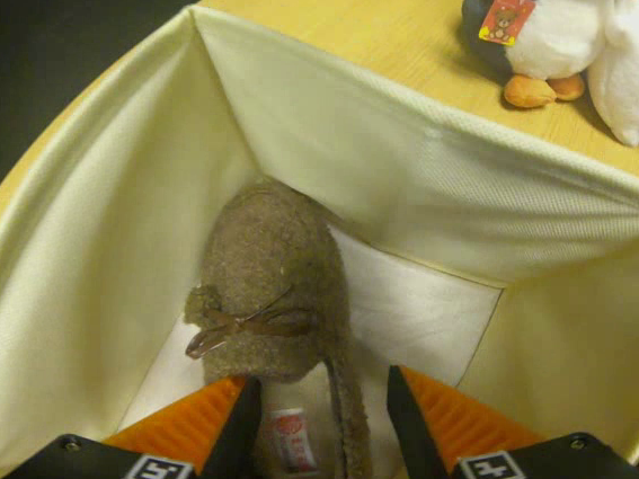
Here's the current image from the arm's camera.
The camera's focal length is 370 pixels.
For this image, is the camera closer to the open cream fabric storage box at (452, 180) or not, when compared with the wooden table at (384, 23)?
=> yep
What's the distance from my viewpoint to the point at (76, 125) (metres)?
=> approx. 0.103 metres
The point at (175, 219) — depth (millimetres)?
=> approx. 181 millimetres
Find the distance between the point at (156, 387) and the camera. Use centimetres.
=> approx. 22.0 centimetres
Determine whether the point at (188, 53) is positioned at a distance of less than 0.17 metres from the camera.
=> yep
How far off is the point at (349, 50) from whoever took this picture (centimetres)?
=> approx. 30.7 centimetres
